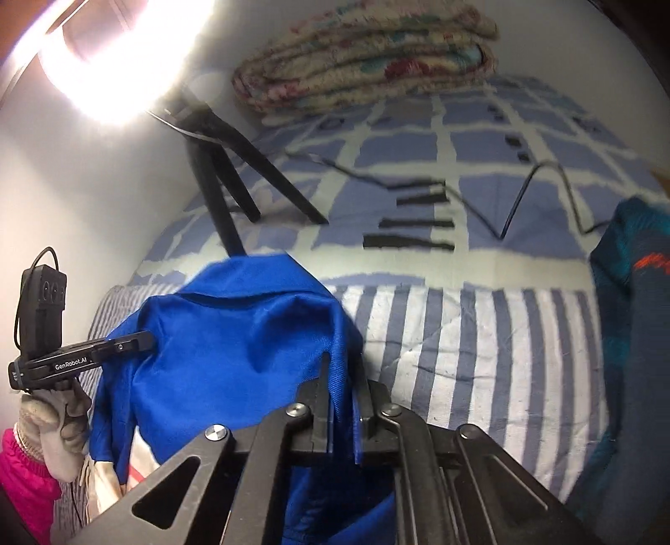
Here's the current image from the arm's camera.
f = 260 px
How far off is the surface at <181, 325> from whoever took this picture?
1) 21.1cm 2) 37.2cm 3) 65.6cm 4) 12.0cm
1)
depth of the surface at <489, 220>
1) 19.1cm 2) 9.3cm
1)
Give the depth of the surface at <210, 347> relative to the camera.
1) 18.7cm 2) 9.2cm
1)
